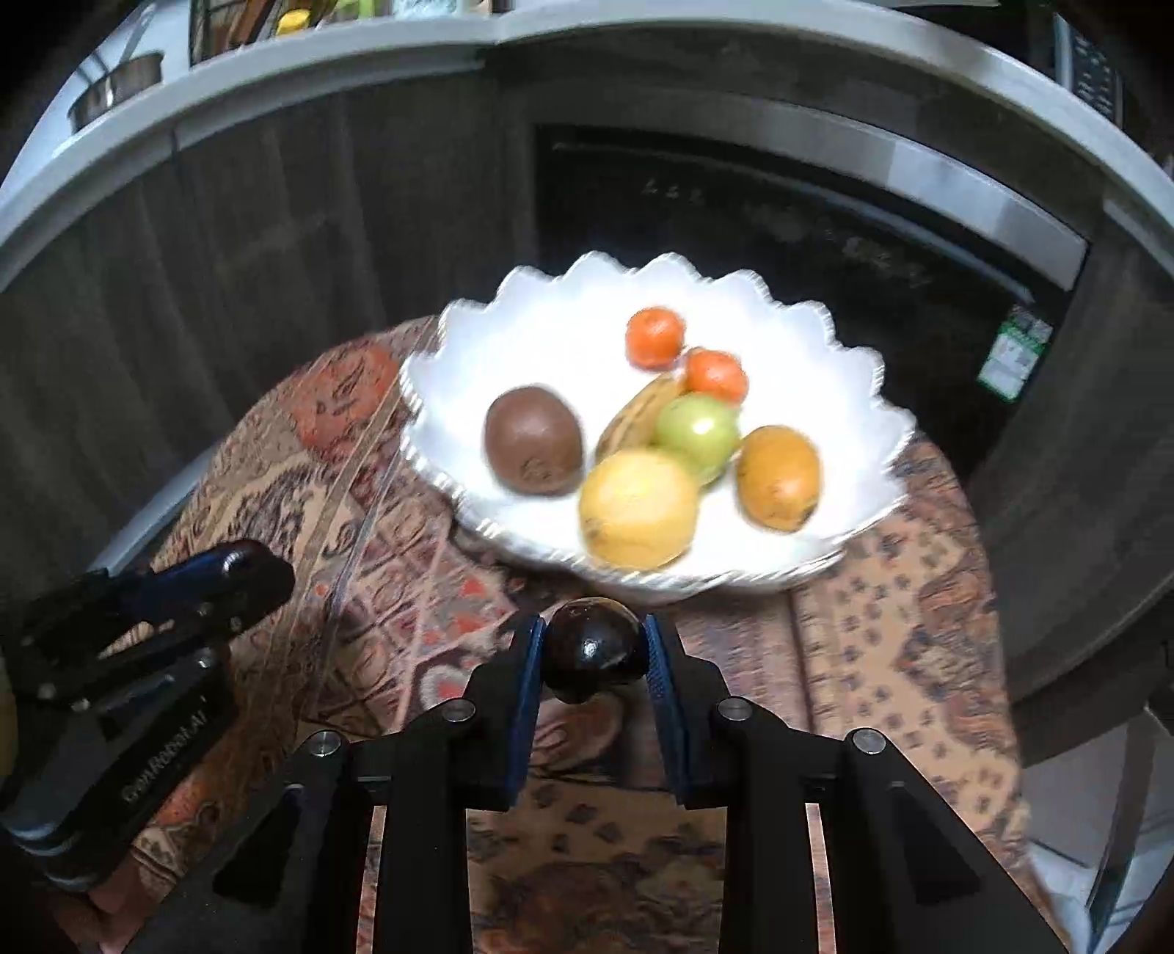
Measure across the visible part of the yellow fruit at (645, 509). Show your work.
Real size: about 5.1 cm
Edge pixels: (579, 498), (697, 518)
Size in the image = sqrt((697 - 579)^2 + (518 - 498)^2) = 120 px
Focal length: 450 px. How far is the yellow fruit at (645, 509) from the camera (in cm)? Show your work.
Depth = focal length * real size / size in the image = 450 * 5.1 / 120 = 19.1 cm
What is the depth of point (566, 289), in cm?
31.6
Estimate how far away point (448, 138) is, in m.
0.38
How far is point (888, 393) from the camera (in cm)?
36.8
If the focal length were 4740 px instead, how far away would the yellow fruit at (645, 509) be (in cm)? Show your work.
Depth = focal length * real size / size in the image = 4740 * 5.1 / 120 = 201.4 cm
